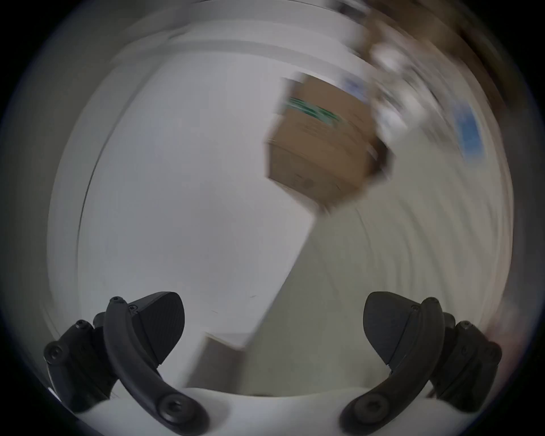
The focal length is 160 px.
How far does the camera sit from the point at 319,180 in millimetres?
823

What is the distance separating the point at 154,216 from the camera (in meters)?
1.236

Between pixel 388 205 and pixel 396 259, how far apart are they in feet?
0.755

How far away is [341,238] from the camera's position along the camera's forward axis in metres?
0.764

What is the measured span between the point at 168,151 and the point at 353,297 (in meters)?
1.757

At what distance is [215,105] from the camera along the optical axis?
1274mm

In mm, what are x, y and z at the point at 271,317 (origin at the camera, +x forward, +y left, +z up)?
(1060, 9, -746)

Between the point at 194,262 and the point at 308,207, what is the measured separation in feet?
3.463

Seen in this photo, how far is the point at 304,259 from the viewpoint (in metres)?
1.151

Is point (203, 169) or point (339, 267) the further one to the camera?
point (203, 169)

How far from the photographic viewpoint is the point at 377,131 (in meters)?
0.656

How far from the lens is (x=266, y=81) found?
1283mm

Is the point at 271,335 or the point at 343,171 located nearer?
the point at 343,171

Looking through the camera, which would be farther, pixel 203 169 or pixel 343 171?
pixel 203 169

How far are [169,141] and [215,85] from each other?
78.6 cm

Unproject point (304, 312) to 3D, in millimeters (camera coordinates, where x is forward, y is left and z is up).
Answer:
(688, -154, -457)

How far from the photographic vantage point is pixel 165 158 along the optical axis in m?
1.255

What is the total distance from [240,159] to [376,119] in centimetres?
104.1

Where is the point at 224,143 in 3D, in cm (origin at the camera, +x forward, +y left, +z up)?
(127.0, 41.4, 64.9)

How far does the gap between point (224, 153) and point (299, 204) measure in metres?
0.771

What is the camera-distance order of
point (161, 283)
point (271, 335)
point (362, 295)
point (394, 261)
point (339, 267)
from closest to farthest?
point (394, 261) → point (362, 295) → point (339, 267) → point (271, 335) → point (161, 283)

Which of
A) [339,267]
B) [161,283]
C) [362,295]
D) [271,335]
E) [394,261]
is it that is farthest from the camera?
[161,283]

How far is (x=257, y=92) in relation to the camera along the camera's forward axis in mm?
1281
